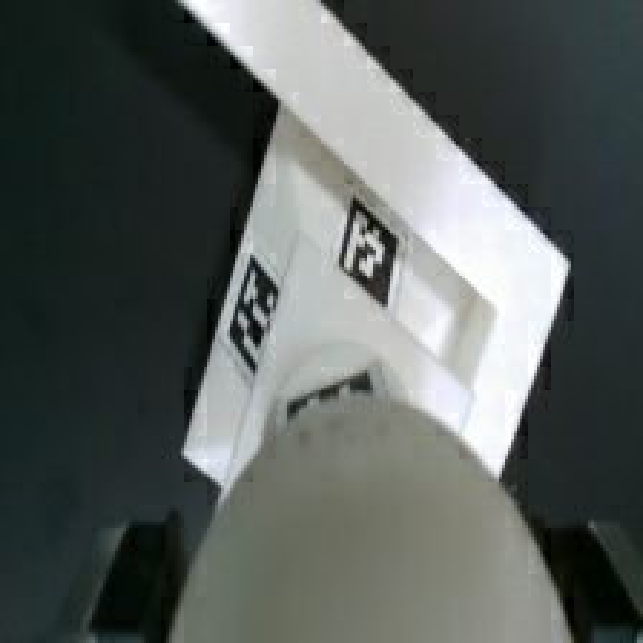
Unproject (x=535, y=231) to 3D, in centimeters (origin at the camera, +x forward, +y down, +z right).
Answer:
(16.5, -1.7, 7.6)

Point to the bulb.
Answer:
(360, 518)

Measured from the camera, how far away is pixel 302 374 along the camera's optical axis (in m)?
0.125

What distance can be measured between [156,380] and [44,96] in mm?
73

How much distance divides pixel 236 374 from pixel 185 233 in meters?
0.039

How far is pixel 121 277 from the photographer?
0.182 metres

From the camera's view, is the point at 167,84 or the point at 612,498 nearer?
the point at 167,84

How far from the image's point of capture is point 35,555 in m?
0.193

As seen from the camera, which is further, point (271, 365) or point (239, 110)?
point (239, 110)

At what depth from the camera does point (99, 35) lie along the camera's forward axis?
0.170m

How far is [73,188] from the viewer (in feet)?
0.579

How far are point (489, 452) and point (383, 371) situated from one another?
0.069 m

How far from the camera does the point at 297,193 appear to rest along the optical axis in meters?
0.167

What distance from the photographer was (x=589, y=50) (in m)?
0.185

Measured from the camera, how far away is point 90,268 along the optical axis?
18.1cm

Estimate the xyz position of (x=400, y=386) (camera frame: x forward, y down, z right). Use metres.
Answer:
(0.128, 0.011, 0.021)

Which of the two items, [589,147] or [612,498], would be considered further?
[612,498]

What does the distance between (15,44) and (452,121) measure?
0.168 metres
